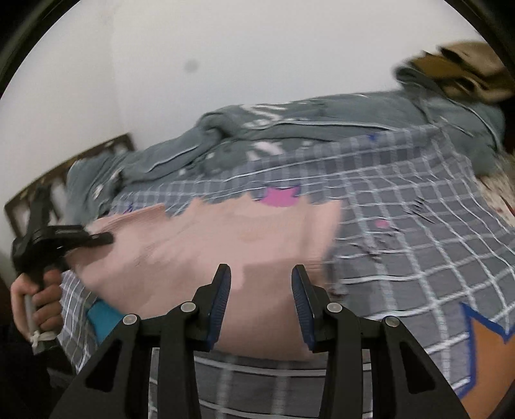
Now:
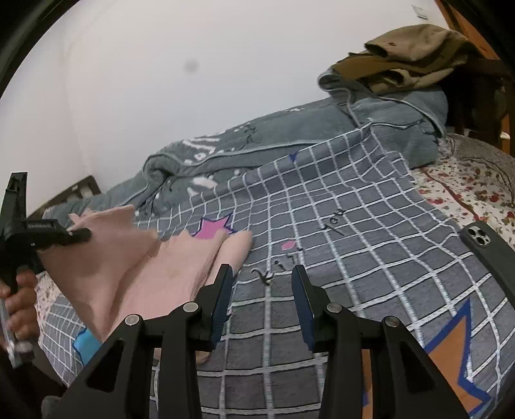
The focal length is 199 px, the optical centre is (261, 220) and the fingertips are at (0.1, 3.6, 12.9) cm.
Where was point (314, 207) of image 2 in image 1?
[398, 191]
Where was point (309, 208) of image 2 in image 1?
[391, 192]
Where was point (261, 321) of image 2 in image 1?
[381, 301]
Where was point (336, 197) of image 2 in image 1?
[417, 185]
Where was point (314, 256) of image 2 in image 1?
[415, 238]
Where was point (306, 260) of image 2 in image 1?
[407, 241]
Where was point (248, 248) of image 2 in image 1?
[340, 220]
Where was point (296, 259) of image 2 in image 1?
[396, 239]
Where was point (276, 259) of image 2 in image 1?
[374, 236]
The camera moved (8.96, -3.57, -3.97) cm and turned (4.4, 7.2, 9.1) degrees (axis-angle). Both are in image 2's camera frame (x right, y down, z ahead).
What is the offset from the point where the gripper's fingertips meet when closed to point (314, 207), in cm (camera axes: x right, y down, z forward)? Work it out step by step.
Match in image 1: (398, 191)
Lens distortion: too large to triangulate
Estimated depth ~ 35.1 cm
Right of the camera ~ 9.7 cm
Down from the camera ~ -2.3 cm
Offset = (right, down, depth) - fingertips = (9.7, -2.3, 35.1) - (0.1, 3.6, 12.9) = (9.6, -5.9, 22.2) cm
If I closed now, would that point be between the fingertips? no
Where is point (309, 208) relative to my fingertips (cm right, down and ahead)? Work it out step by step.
Match in image 1: (391, 192)
Lens distortion: too large to triangulate
Estimated depth ~ 35.3 cm
Right of the camera ~ 8.7 cm
Down from the camera ~ -2.1 cm
Offset = (right, down, depth) - fingertips = (8.7, -2.1, 35.3) - (0.1, 3.6, 12.9) = (8.6, -5.7, 22.4) cm
If I closed now, would that point be between the fingertips? no
